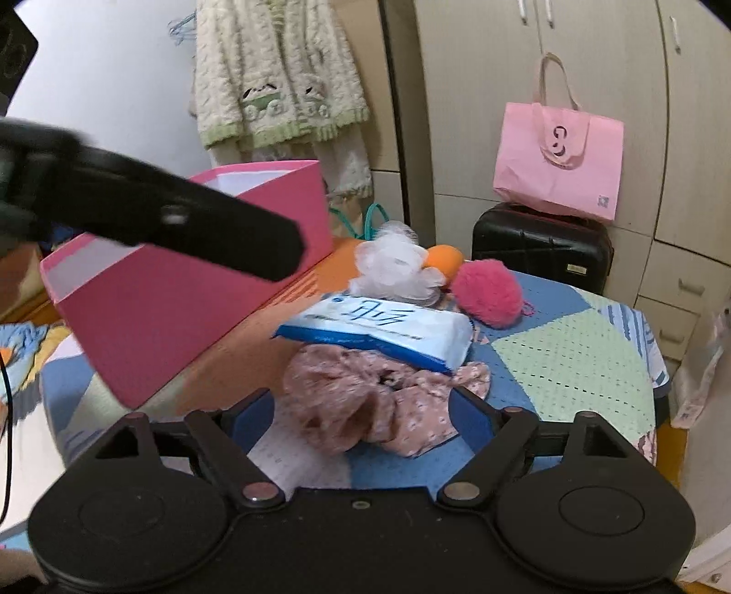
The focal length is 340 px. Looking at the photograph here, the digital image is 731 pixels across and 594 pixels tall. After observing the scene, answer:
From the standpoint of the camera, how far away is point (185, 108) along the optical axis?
1.156 m

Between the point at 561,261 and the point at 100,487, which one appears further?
the point at 561,261

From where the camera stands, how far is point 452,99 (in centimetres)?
79.3

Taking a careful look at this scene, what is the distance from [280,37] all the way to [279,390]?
3.499 ft

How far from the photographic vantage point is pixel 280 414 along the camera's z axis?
0.211 meters

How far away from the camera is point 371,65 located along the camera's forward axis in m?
0.935

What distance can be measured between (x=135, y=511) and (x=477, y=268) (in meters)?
0.261

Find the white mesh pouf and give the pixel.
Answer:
(393,270)

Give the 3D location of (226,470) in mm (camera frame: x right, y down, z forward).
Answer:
(-27, 31, 61)

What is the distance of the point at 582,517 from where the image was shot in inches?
1.61

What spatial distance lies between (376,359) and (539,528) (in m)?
0.168

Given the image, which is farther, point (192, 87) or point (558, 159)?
point (192, 87)

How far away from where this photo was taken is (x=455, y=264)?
0.930 ft

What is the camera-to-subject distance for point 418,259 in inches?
10.13

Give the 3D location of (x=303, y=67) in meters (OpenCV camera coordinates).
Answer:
(-0.175, -0.784, 0.846)

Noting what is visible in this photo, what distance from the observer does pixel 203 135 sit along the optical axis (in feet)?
2.557

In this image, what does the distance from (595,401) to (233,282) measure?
29.8cm

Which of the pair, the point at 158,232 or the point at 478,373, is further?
the point at 478,373
